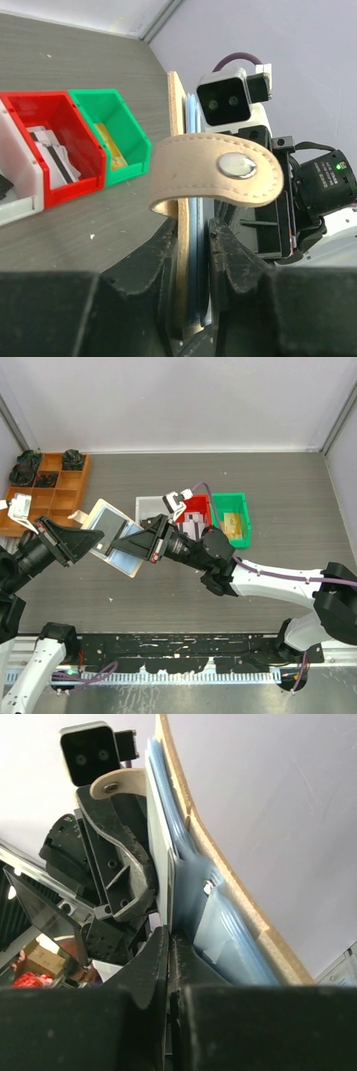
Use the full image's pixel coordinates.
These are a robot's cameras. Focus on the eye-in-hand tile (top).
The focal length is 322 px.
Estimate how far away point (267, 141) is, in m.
0.25
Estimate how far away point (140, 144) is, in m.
0.66
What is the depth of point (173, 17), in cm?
98.7
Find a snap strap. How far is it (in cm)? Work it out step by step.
Pixel: (219, 175)
Endpoints: (150, 178), (279, 164)
Size in pixels = √((279 − 150)² + (178 − 164)²) = 130 px
True size ≈ 4.8 cm
Distance = focal length × true size / size in pixels = 322 × 4.8 / 130 = 11.9 cm
